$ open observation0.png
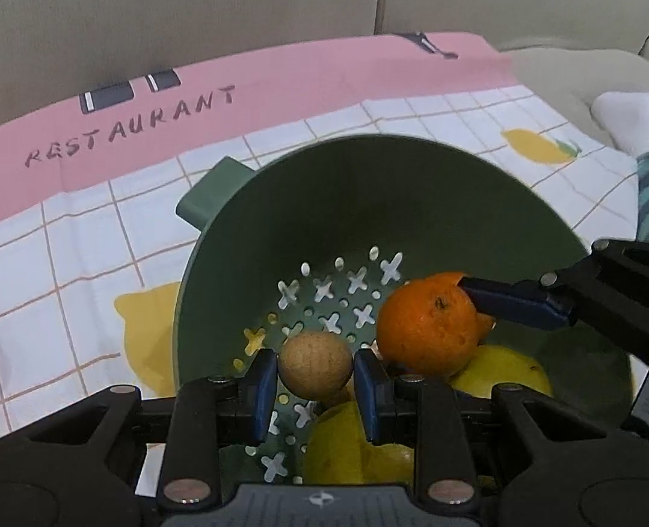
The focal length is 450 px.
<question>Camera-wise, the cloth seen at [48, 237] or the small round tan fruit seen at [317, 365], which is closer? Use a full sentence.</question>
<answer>In the depth comparison of the cloth seen at [48, 237] and the small round tan fruit seen at [317, 365], the closer one is the small round tan fruit.</answer>
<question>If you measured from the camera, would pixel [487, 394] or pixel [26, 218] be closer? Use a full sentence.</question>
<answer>Pixel [487, 394] and pixel [26, 218] differ in depth, and the closer of them is pixel [487, 394].</answer>
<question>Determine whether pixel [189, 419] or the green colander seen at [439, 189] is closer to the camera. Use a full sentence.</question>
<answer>Of pixel [189, 419] and the green colander seen at [439, 189], the shallower in depth is pixel [189, 419].</answer>
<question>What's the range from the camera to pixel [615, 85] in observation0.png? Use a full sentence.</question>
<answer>The photo places pixel [615, 85] in observation0.png at a depth of 0.544 m.</answer>
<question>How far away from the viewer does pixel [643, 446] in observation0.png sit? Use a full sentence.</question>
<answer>Pixel [643, 446] in observation0.png has a depth from the camera of 0.062 m.</answer>
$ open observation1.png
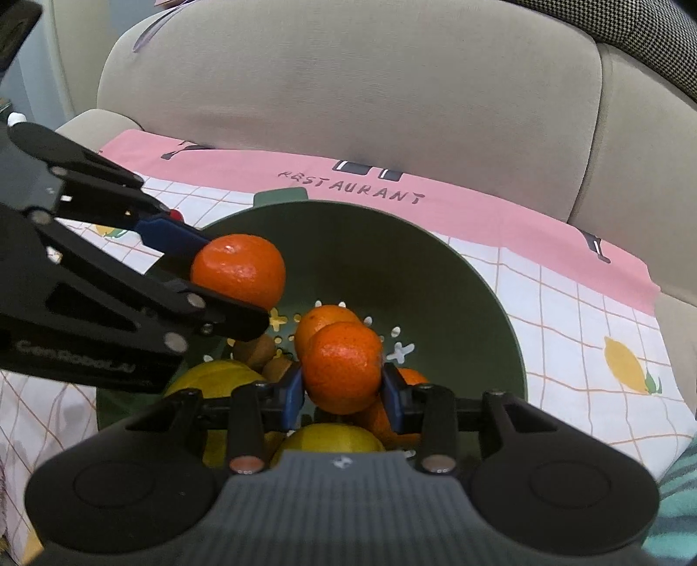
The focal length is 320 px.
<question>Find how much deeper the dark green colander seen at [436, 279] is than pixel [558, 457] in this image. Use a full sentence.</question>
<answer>The difference in camera distance, the dark green colander seen at [436, 279] minus pixel [558, 457], is 0.128 m.</answer>
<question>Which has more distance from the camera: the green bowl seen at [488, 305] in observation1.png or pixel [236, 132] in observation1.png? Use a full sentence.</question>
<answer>Ranking pixel [236, 132] in observation1.png and the green bowl seen at [488, 305] in observation1.png by depth, the farther comes out as pixel [236, 132] in observation1.png.</answer>
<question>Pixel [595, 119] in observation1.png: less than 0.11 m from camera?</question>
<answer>no</answer>
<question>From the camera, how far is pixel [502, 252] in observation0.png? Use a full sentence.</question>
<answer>The estimated depth of pixel [502, 252] in observation0.png from the camera is 0.233 m.</answer>
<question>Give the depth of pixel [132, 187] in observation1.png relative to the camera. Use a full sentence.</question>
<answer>The estimated depth of pixel [132, 187] in observation1.png from the camera is 0.136 m.</answer>
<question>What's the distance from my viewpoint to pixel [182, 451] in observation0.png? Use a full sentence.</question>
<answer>From where the picture was taken, pixel [182, 451] in observation0.png is about 0.073 m away.</answer>
